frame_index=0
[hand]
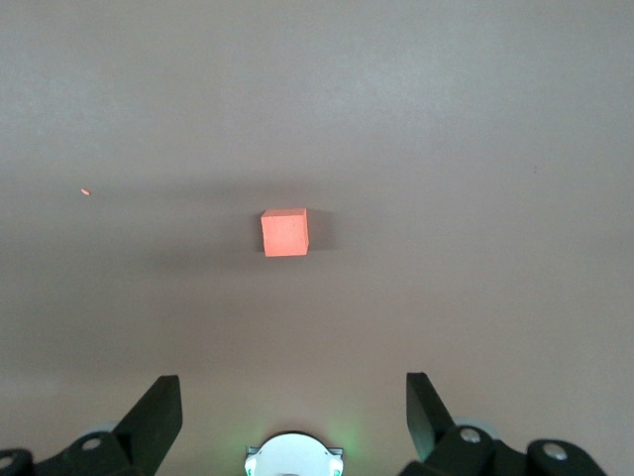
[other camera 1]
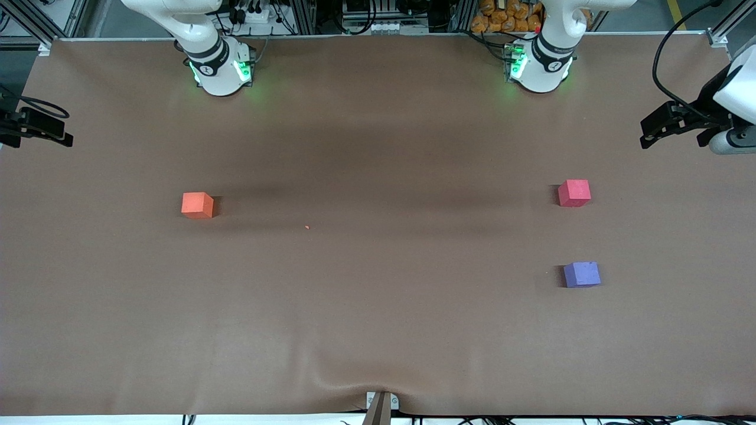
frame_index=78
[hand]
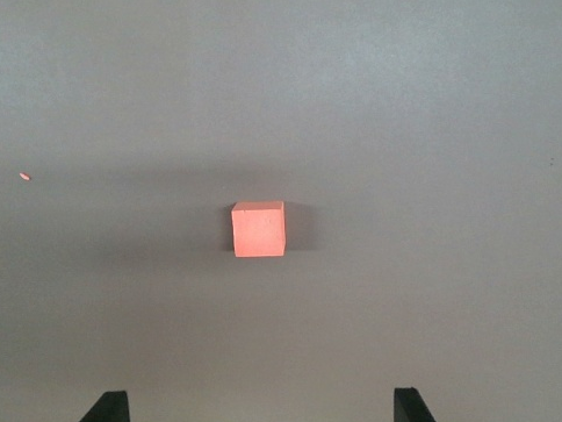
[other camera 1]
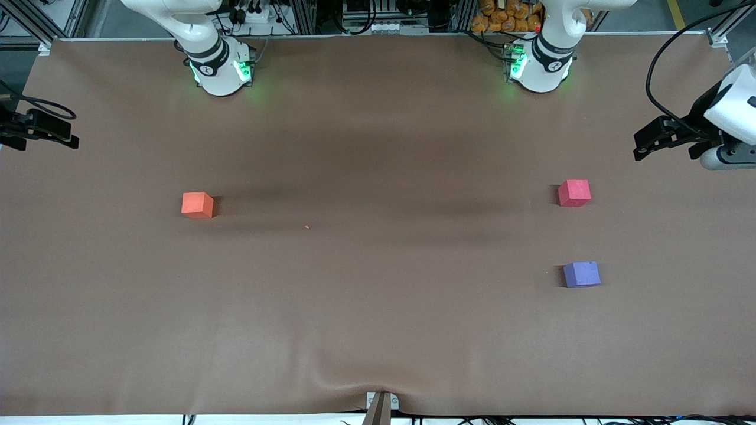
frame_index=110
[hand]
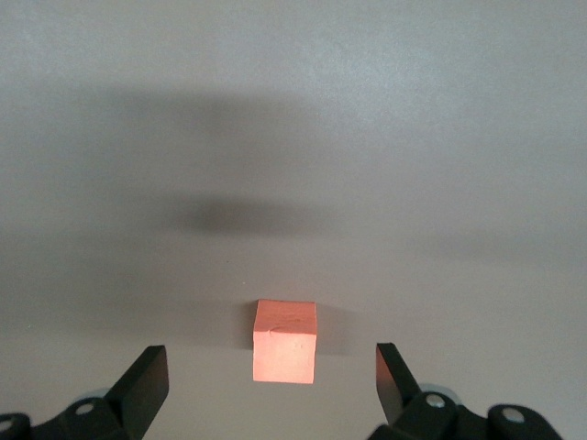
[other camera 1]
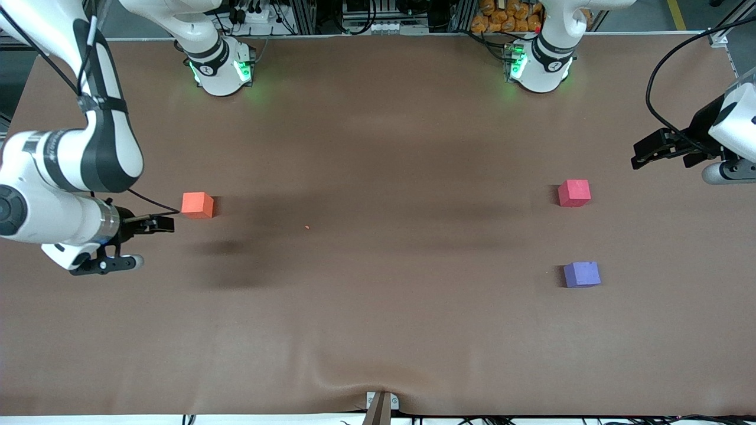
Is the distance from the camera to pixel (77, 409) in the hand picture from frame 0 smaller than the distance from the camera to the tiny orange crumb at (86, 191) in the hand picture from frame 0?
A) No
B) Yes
A

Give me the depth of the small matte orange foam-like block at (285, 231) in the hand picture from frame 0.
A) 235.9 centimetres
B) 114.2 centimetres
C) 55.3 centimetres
C

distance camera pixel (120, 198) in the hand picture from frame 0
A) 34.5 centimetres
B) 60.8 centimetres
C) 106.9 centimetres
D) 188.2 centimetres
B

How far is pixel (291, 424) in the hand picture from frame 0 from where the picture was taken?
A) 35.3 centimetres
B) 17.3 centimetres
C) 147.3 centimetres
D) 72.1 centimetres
D

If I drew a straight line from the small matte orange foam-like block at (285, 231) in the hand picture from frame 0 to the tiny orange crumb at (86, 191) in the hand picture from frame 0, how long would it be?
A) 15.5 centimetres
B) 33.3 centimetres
B

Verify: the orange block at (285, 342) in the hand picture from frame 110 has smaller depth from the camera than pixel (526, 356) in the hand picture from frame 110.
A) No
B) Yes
B

